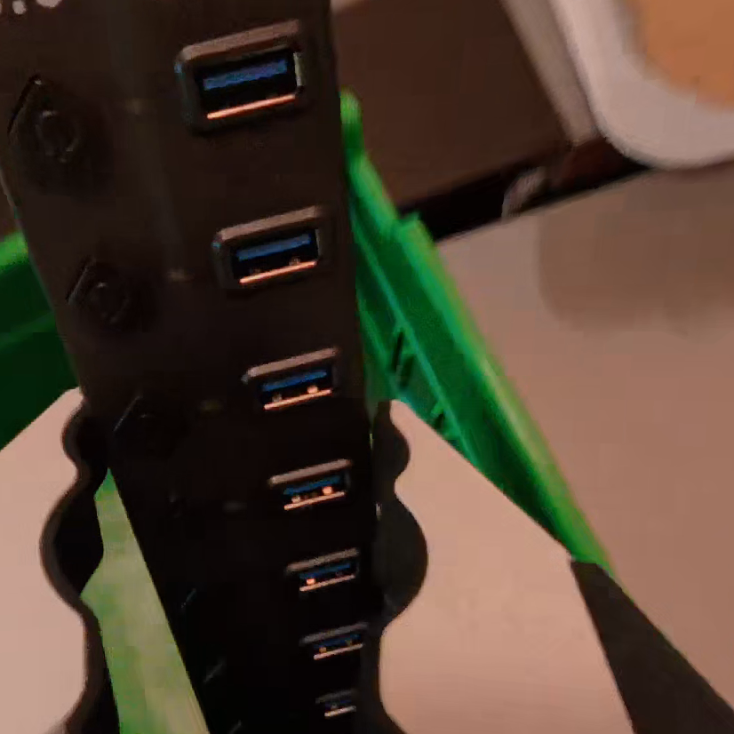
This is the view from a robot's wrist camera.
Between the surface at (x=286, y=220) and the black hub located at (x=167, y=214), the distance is 1.6 cm.
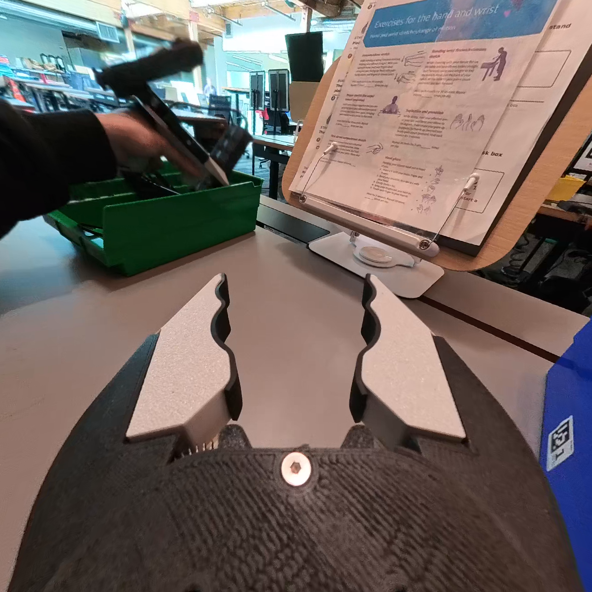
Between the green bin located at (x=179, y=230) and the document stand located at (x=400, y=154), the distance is 32.8 cm.
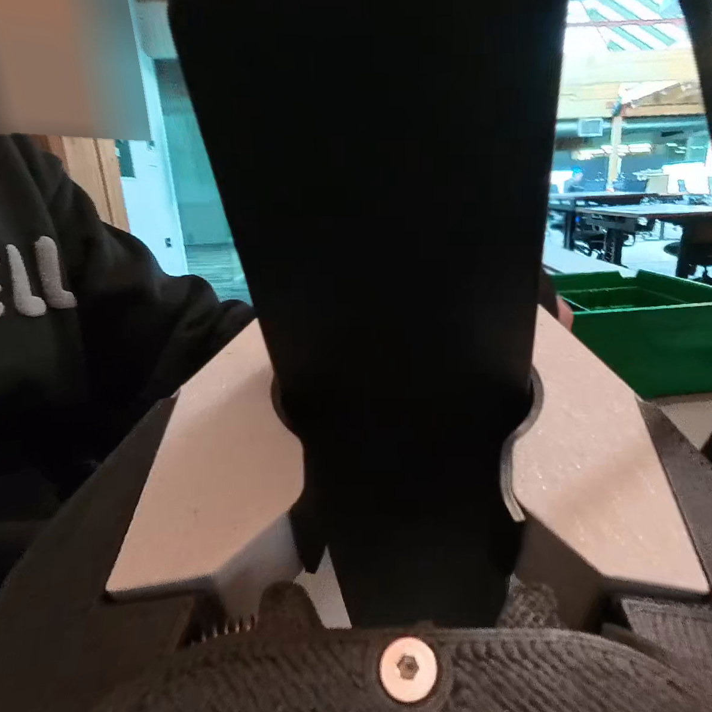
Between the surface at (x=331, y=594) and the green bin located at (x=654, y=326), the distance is 37.9 cm.
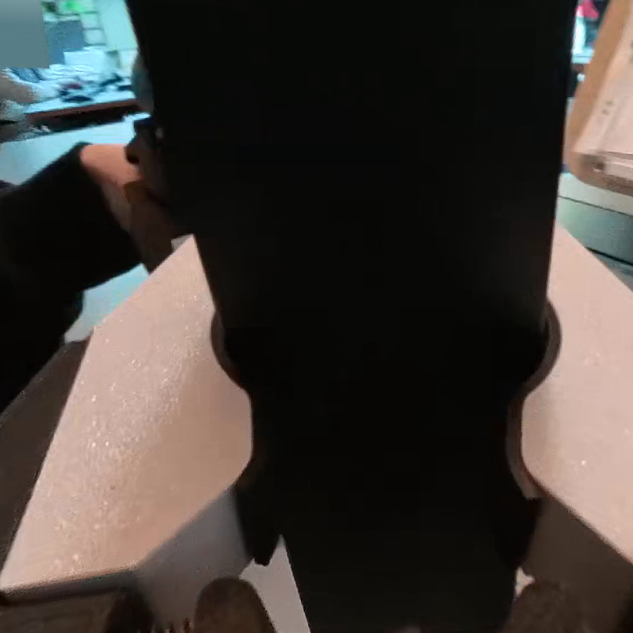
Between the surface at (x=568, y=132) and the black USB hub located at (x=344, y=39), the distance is 45.4 cm.
